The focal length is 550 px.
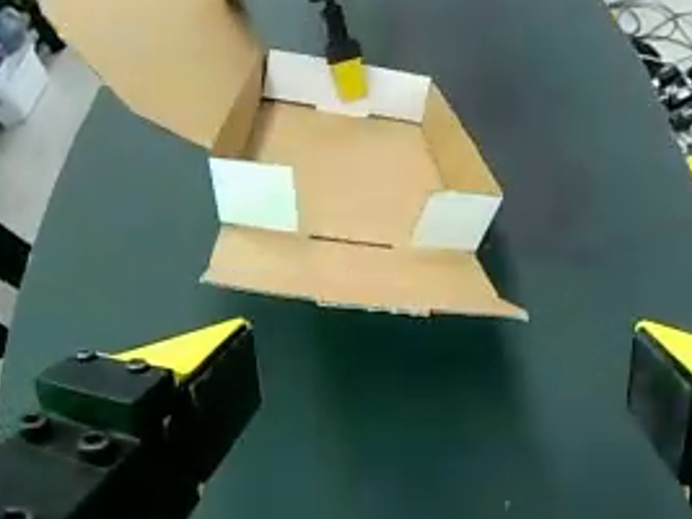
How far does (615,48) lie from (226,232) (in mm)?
379

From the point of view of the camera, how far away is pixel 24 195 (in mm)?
2213

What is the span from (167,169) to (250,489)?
1.147 feet

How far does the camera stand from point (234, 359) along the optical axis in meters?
0.116

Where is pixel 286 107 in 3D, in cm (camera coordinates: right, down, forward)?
(-4.9, -11.9, 42.4)

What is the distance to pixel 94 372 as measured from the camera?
0.086 metres

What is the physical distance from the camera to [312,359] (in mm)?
390

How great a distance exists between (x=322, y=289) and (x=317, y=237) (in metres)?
0.055

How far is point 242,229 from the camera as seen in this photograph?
0.895 feet

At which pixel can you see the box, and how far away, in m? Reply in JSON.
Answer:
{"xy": [351, 198], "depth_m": 0.329}

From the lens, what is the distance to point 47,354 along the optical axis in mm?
496

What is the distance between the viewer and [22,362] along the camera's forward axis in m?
0.506

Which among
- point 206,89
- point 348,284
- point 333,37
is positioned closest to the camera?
point 348,284

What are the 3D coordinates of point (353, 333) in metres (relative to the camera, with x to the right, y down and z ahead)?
(0.004, 0.052, 0.387)

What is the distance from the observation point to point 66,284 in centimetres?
53.7

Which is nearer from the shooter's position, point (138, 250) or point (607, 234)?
point (607, 234)

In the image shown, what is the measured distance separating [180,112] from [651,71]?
1460mm

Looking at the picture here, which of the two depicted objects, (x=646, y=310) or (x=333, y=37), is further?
(x=333, y=37)
